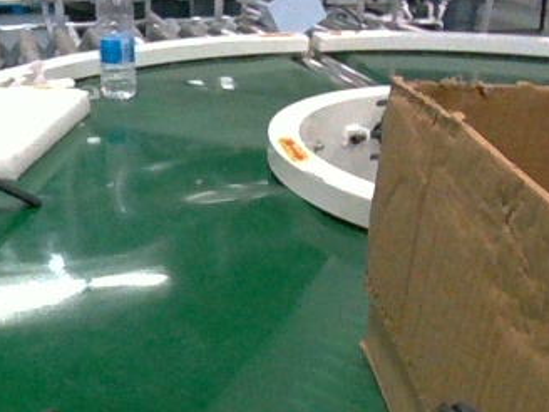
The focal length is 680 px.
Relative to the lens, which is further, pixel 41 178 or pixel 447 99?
pixel 41 178

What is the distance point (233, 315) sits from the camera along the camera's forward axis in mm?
551

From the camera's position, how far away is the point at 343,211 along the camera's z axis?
0.72 m

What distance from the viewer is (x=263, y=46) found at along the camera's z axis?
1551mm

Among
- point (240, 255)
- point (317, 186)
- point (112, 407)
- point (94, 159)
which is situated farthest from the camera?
point (94, 159)

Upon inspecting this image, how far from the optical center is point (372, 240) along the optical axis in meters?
0.46

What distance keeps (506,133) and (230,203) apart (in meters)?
0.38

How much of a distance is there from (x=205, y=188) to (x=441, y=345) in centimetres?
50.7

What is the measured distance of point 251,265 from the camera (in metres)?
0.64

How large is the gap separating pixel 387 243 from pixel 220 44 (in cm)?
115.5

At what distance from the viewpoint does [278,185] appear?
32.65 inches

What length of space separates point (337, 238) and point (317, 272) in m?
0.08

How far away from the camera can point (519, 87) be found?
445 millimetres

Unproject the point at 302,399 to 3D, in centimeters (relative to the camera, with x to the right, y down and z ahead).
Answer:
(1.9, 13.3, 45.5)

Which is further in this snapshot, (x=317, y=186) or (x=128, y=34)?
(x=128, y=34)

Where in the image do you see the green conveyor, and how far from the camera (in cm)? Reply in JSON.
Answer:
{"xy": [146, 349], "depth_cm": 50.0}

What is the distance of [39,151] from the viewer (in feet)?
2.89

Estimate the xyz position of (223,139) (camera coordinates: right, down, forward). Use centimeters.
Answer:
(-7.6, -9.4, 98.4)
